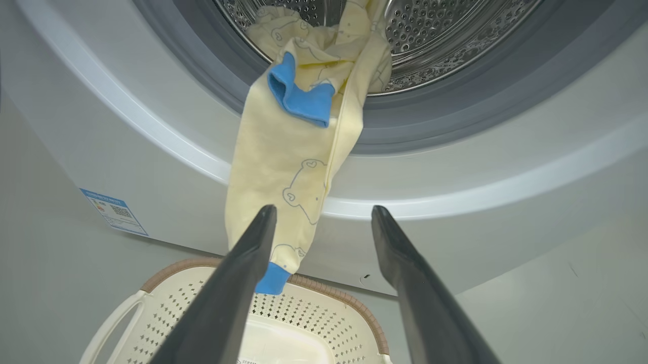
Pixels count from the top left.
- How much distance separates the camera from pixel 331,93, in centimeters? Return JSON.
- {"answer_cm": 19.4}
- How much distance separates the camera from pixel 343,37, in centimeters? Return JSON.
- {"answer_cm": 28.0}
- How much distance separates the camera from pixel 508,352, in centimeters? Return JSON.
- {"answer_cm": 43.7}
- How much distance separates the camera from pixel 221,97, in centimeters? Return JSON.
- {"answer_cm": 18.8}
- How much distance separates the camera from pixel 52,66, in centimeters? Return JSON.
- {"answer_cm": 16.7}
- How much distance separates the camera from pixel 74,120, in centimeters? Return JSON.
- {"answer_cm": 20.7}
